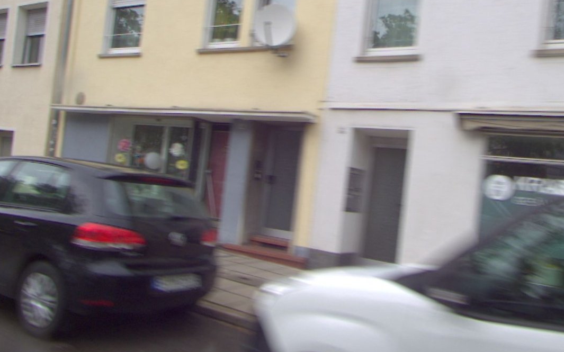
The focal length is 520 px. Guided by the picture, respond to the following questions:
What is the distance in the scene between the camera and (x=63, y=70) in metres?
12.6

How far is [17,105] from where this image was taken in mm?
13568

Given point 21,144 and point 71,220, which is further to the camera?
point 21,144

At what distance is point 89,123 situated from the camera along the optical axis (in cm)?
1210

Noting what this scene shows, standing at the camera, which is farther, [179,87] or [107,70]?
[107,70]

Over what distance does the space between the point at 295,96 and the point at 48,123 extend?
6773 mm

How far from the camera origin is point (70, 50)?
12.6 m

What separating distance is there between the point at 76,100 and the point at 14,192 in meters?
7.76

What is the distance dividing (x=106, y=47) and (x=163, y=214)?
810 cm

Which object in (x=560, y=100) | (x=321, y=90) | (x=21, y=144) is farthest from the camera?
(x=21, y=144)

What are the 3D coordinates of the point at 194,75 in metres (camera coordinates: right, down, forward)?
(-1.69, -1.88, 10.44)

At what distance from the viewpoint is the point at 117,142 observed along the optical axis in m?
11.8

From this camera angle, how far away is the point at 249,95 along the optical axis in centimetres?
965

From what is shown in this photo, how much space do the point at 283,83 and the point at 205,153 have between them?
2347 mm

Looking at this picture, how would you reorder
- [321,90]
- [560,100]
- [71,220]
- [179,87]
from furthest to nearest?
1. [179,87]
2. [321,90]
3. [560,100]
4. [71,220]

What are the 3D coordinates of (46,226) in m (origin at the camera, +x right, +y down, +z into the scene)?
(-1.96, 0.41, 4.52)

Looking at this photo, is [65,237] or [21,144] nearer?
[65,237]

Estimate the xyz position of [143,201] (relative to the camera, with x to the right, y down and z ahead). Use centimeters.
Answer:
(-136, 24, 528)

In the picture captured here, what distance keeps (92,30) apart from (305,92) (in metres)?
6.05

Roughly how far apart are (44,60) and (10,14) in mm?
2111

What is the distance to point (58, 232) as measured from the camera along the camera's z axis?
14.4 feet

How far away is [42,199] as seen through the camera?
4843mm

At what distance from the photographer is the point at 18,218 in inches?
186
